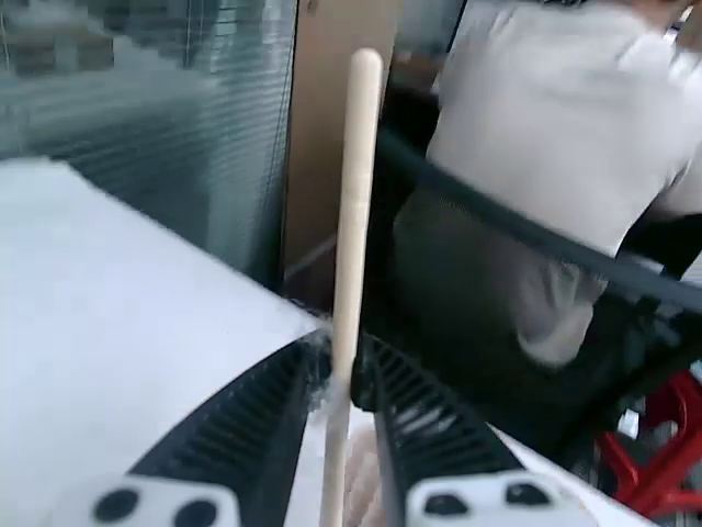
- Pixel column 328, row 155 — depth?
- 118.9 cm
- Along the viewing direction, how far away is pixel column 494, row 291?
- 65.9 cm
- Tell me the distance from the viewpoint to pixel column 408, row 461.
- 8.8 cm
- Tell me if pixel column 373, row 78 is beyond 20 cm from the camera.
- Nope
